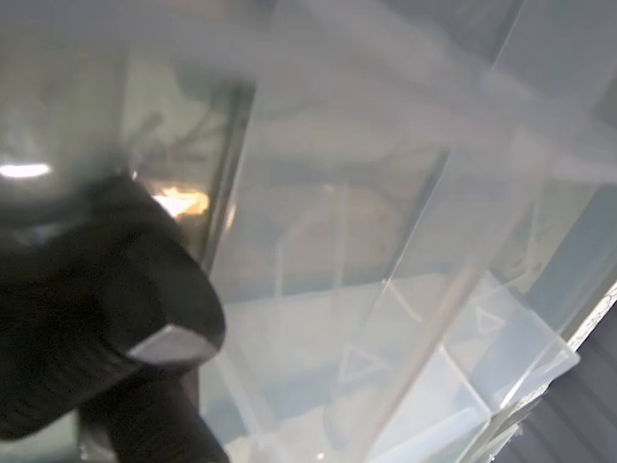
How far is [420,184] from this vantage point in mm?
129

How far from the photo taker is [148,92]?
81 mm

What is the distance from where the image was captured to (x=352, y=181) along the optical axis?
11.5 cm

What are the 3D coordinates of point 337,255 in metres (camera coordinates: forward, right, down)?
(0.131, 0.010, 0.007)

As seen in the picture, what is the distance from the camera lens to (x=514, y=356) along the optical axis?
133 millimetres

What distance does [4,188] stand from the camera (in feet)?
0.263

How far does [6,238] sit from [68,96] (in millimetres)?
26

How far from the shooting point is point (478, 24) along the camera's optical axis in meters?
0.103

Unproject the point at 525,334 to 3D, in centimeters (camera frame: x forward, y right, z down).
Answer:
(14.6, 8.3, 3.7)

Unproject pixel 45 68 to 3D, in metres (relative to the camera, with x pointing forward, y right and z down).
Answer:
(0.073, -0.036, -0.021)

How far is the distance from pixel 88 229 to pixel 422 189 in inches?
3.41

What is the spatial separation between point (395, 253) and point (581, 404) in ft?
1.801

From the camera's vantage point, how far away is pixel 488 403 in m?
0.113

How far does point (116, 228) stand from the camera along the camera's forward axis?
9.2 centimetres

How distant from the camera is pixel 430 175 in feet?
0.422

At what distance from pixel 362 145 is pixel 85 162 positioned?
0.190 feet

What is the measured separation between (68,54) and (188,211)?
3.3 cm

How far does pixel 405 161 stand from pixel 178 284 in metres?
0.068
